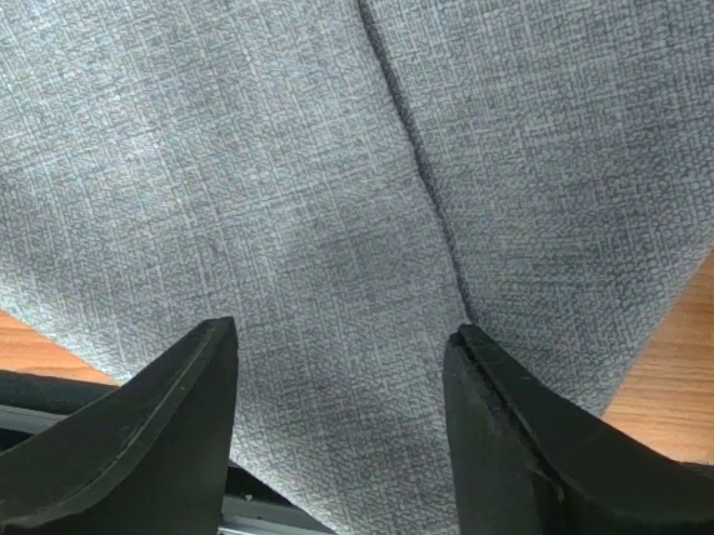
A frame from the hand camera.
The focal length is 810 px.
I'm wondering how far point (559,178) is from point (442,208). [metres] 0.023 metres.
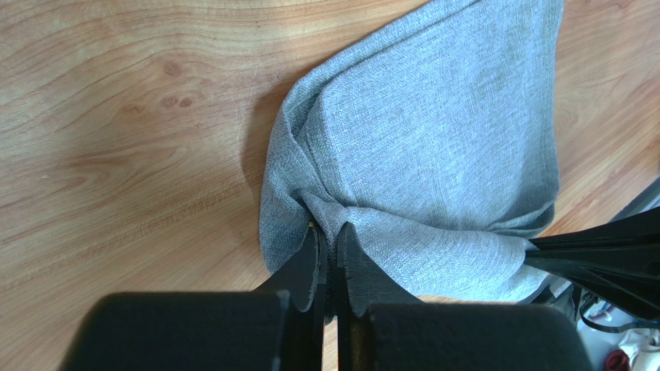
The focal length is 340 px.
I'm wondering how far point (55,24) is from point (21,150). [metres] 0.037 metres.
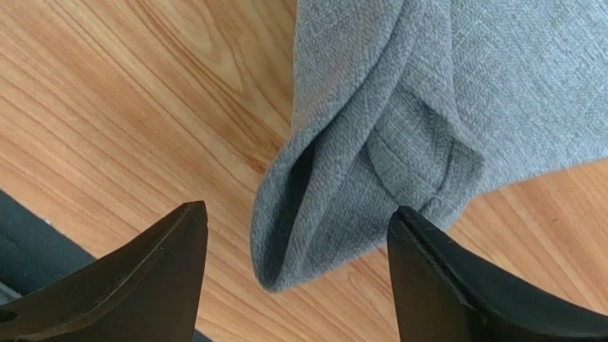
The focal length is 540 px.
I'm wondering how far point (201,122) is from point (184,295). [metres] 0.059 metres.
